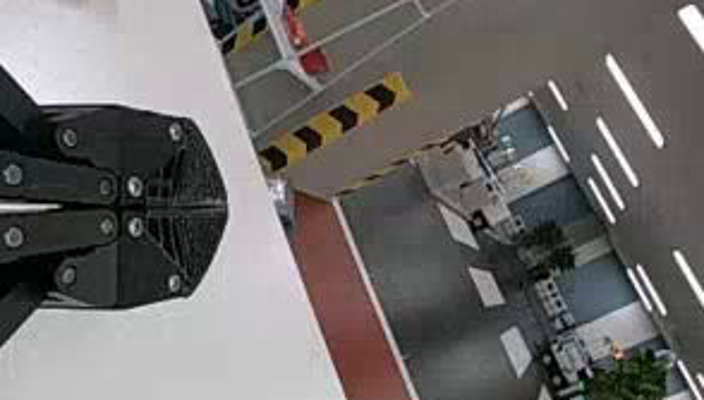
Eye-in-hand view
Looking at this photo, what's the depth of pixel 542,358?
About 8.460m.
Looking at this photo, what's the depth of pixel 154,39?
About 0.470m.
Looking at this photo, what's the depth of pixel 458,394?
About 3.743m.
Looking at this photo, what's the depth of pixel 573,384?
About 8.180m.
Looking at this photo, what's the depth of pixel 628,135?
About 6.882m.
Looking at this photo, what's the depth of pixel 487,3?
About 2.078m.
